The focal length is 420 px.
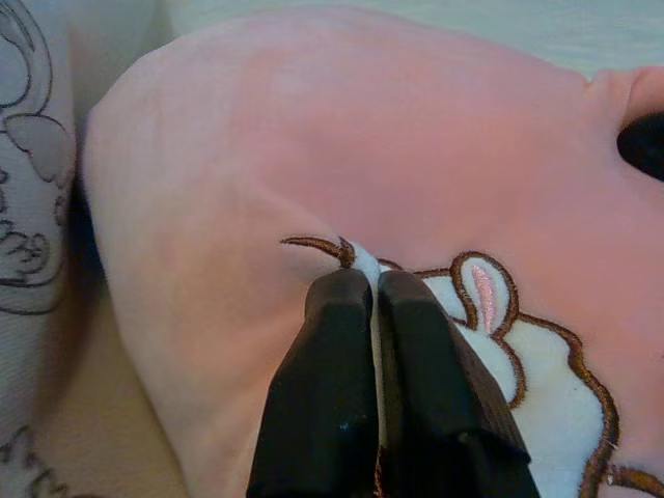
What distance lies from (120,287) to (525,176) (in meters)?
0.157

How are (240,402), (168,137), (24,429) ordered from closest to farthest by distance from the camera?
1. (240,402)
2. (24,429)
3. (168,137)

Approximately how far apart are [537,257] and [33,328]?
0.567 ft

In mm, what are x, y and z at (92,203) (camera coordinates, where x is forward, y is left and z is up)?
(183, 108, 20)

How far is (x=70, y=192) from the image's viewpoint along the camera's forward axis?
17.8 centimetres

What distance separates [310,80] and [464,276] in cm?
10.3

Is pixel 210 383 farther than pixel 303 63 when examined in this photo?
No

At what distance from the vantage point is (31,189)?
15.7cm

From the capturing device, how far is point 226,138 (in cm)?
15.8

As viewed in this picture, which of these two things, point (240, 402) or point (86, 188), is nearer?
point (240, 402)

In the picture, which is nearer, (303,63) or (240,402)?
(240,402)

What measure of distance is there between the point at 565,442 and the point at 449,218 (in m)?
0.073

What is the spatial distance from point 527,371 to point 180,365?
0.100 meters

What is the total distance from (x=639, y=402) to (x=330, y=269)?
0.083 metres

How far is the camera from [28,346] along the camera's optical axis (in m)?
0.142

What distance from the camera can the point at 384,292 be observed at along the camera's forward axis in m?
0.089

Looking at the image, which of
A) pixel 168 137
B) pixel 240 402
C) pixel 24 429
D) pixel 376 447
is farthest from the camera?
pixel 168 137

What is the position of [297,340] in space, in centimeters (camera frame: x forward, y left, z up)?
(7.0, 0.7, -1.5)

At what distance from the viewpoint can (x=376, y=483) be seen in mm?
61

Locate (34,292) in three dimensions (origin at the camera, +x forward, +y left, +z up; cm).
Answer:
(14.8, 10.8, -1.5)

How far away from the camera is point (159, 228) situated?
148 millimetres

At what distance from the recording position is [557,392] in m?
0.106

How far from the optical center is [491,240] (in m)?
0.140
